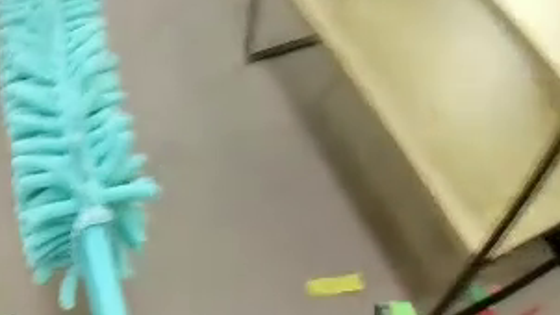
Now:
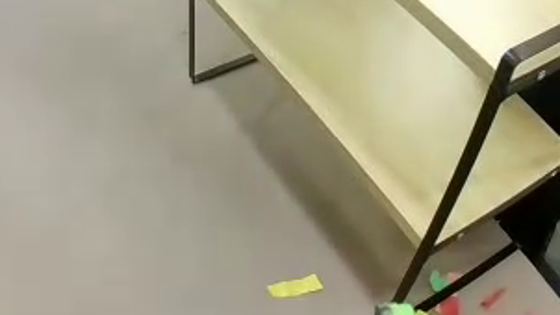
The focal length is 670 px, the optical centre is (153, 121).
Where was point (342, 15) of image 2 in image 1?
[409, 8]
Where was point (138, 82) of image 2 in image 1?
[191, 55]
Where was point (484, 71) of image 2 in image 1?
out of view
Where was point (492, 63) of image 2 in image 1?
out of view
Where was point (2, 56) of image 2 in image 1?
hidden
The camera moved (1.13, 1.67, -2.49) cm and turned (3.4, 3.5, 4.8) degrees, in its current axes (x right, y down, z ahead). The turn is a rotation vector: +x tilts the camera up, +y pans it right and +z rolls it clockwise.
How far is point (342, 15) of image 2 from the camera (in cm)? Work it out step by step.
Same point in image 1: (409, 8)
Lens distortion: too large to triangulate
Depth by eye ≈ 67.5 cm
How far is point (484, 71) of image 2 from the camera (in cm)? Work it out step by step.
Same point in image 1: out of view, so can't triangulate
Depth by eye ≈ 36.6 cm
